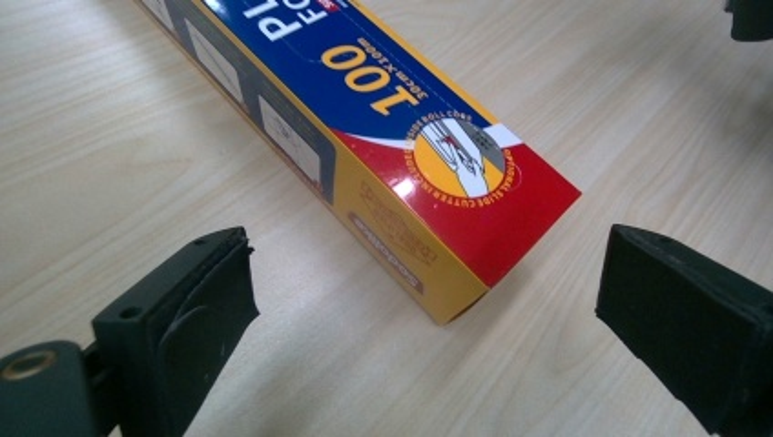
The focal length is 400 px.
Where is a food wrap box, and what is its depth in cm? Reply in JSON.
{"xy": [401, 153], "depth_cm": 12.7}
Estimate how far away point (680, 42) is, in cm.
28.3
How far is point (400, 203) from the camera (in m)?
0.120
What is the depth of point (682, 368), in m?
0.072
